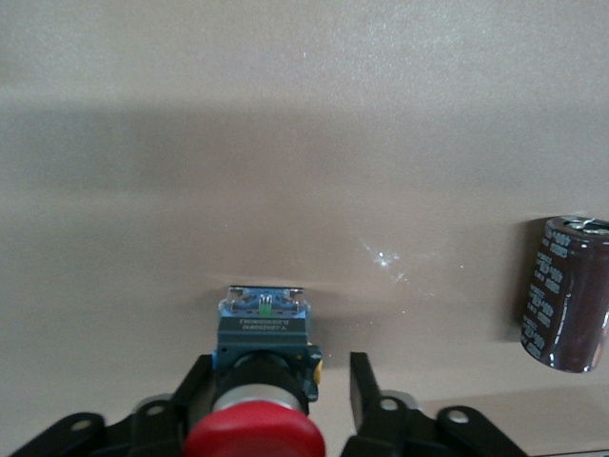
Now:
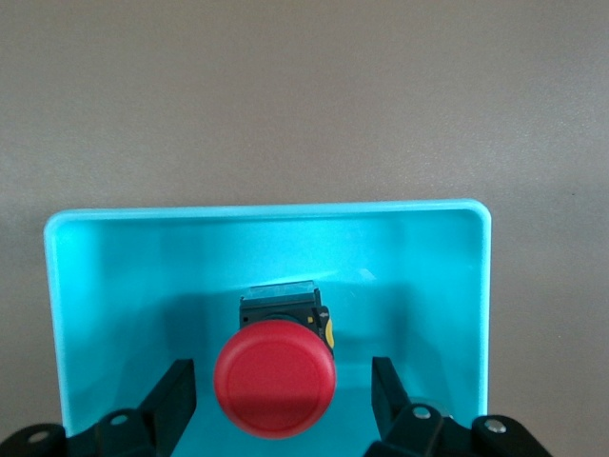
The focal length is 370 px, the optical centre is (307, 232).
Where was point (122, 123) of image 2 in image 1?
out of view
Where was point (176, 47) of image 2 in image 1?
out of view
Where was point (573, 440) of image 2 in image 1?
[105, 141]
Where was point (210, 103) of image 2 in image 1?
out of view
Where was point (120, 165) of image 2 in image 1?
out of view
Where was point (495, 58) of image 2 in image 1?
out of view
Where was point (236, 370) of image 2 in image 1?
moved
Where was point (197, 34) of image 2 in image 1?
out of view
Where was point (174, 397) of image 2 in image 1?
on the gripper
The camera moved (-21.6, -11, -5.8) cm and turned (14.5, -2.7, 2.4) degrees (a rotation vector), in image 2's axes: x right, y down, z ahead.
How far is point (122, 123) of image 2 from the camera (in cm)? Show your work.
In image 1: out of view, so can't triangulate
Depth by eye ~ 18.0 cm
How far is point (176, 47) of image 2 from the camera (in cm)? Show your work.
In image 1: out of view, so can't triangulate
Depth by eye ~ 17.8 cm
